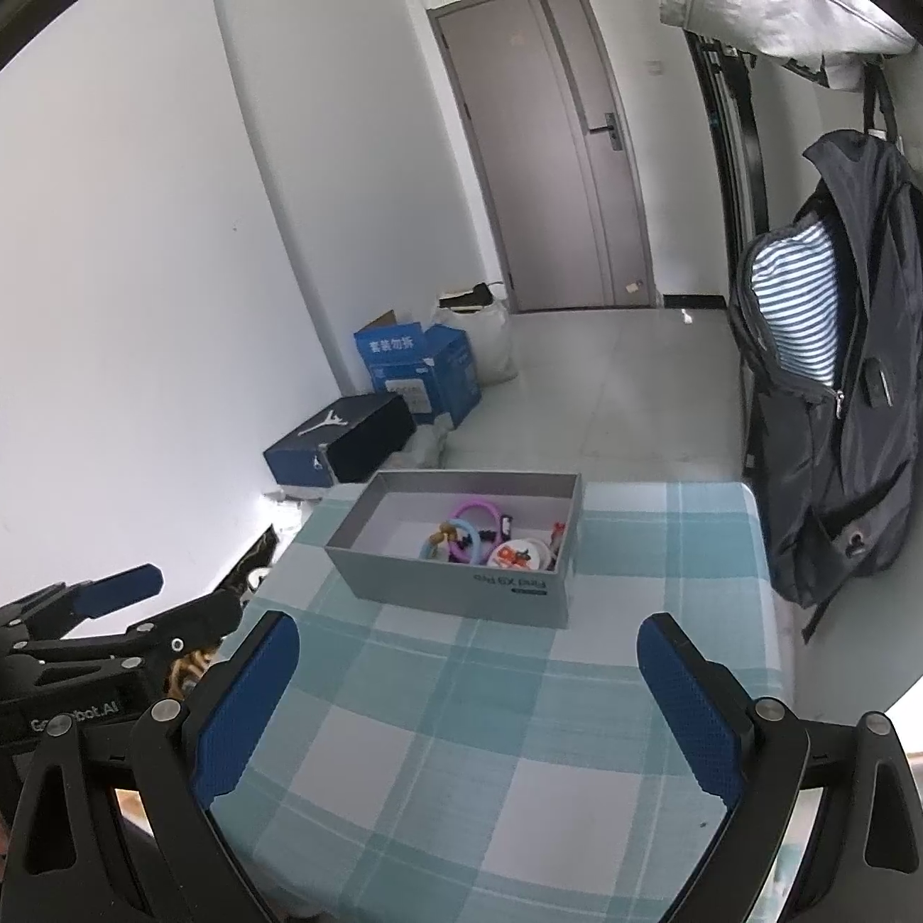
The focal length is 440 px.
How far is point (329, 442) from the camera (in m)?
0.988
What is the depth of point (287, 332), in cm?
111.0
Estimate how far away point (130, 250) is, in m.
0.644
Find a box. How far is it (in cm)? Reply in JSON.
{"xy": [437, 584], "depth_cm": 29.8}
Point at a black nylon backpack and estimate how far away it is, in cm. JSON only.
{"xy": [796, 328], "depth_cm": 24.8}
